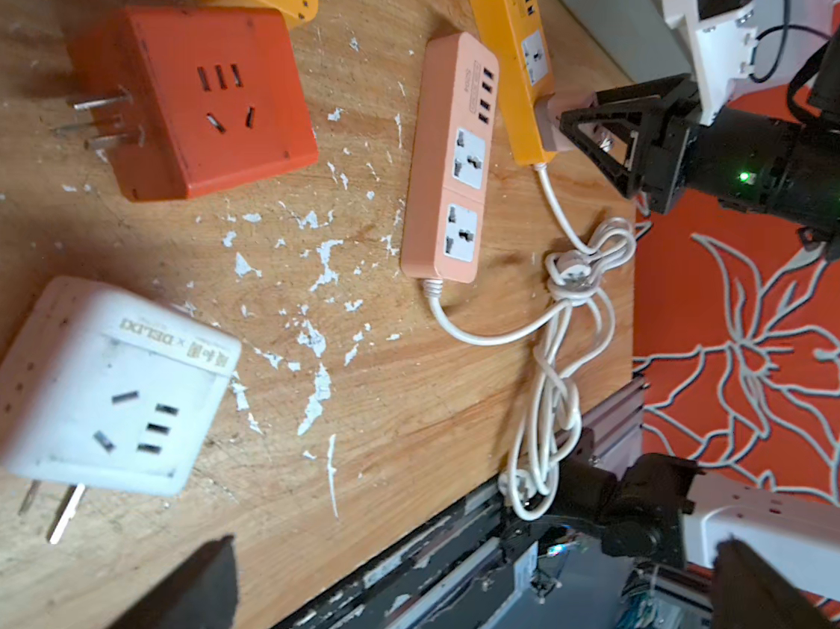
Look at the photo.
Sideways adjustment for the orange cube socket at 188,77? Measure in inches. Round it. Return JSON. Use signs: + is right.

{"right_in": -4}

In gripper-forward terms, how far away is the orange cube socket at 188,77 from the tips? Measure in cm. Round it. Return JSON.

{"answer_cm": 12}

